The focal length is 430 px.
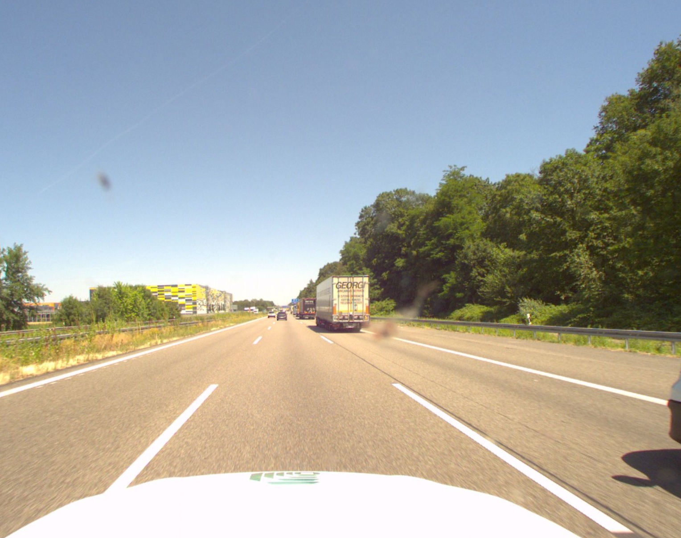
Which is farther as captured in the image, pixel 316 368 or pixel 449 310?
pixel 449 310

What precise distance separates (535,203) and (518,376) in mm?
40357

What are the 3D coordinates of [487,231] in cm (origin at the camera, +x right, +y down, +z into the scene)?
(2249, -551, 7238)

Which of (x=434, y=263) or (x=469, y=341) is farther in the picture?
(x=434, y=263)

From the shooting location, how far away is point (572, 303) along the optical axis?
1675 inches

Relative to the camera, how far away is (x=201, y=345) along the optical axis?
18656 mm

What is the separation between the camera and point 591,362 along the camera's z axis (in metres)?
13.0

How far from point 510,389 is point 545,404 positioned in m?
1.23

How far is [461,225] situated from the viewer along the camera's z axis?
7063 centimetres

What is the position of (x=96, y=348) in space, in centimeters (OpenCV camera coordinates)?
(-899, 287, 1464)

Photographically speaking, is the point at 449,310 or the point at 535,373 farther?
the point at 449,310

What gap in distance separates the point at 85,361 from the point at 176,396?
7.53m

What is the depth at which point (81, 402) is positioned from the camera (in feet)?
21.7

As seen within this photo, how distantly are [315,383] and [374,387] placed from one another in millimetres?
1192

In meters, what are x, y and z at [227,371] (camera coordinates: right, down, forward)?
(-2.88, 2.56, 10.47)

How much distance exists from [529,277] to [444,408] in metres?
55.9

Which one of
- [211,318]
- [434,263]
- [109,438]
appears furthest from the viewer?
[434,263]

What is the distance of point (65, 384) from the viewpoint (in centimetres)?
834

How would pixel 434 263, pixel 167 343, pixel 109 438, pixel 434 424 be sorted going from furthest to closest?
pixel 434 263 > pixel 167 343 > pixel 434 424 > pixel 109 438

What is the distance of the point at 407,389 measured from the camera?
8218mm

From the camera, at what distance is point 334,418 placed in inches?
231

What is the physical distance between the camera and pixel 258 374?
9.99 meters

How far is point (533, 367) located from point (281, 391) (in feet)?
23.0
